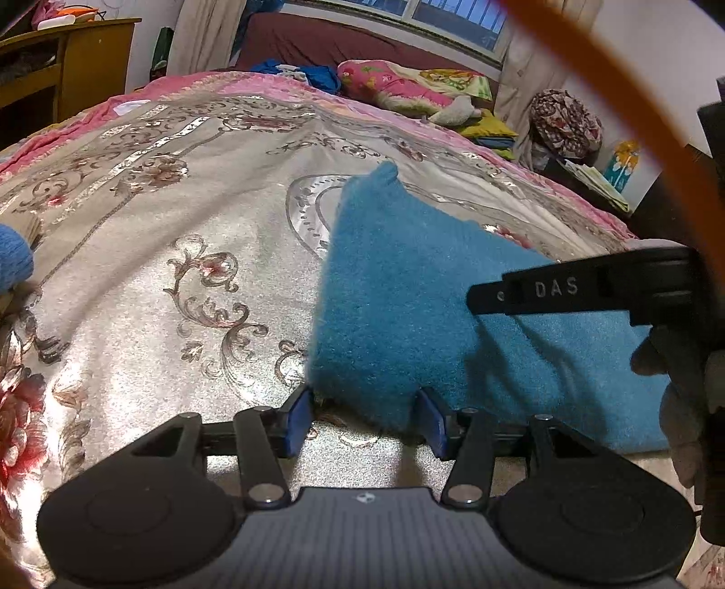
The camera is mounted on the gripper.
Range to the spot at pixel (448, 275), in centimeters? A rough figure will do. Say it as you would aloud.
twenty-two centimetres
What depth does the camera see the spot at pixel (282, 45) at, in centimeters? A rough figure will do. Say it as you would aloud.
one hundred fifty centimetres
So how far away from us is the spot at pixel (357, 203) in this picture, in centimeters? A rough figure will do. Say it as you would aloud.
twenty-three centimetres
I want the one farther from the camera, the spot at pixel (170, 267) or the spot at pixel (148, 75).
the spot at pixel (148, 75)
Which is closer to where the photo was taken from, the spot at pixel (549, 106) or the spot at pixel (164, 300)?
the spot at pixel (164, 300)
